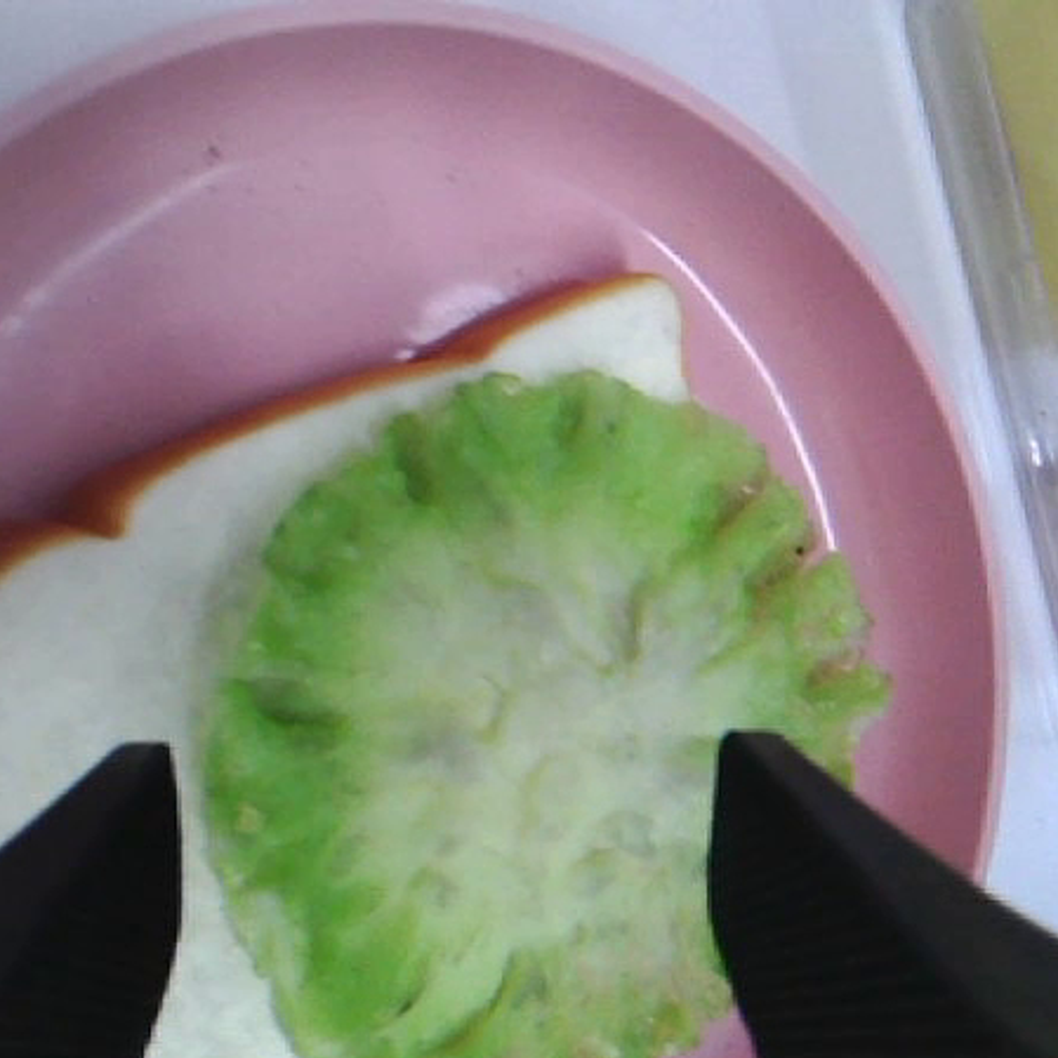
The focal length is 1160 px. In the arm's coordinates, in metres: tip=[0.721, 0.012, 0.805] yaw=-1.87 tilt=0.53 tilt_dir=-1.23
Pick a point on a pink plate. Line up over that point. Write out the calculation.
Pink plate: pixel (253, 206)
Spot straight below the gripper: (299, 728)
Error right in the picture ~ -0.001 m
Error up in the picture ~ 0.074 m
Picture right, in the arm's axes = (cos(yaw), sin(yaw)) = (cos(-1.87), sin(-1.87)) = (-0.295, -0.956)
Picture up, in the arm's axes = (-sin(yaw), cos(yaw)) = (0.956, -0.295)
Move = error right * picture right + error up * picture up = -0.001 * (-0.295, -0.956) + 0.074 * (0.956, -0.295) = (0.071, -0.021) m
New position = tip + move = (0.721, 0.012) + (0.071, -0.021) = (0.792, -0.009) m
Length of the move = sqrt(0.071**2 + (-0.021)**2) = 0.074 m
Lined up already (within 0.02 m)? 0.074 >= 0.02, so no
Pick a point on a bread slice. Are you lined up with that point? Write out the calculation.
Bread slice: pixel (76, 630)
Spot straight below the gripper: (299, 728)
Error right in the picture ~ -0.028 m
Error up in the picture ~ 0.014 m
Picture right, in the arm's axes = (cos(yaw), sin(yaw)) = (cos(-1.87), sin(-1.87)) = (-0.295, -0.956)
Picture up, in the arm's axes = (-sin(yaw), cos(yaw)) = (0.956, -0.295)
Move = error right * picture right + error up * picture up = -0.028 * (-0.295, -0.956) + 0.014 * (0.956, -0.295) = (0.022, 0.023) m
New position = tip + move = (0.721, 0.012) + (0.022, 0.023) = (0.743, 0.035) m
Length of the move = sqrt(0.022**2 + 0.023**2) = 0.032 m
Lined up (within 0.02 m)? 0.032 >= 0.02, so no
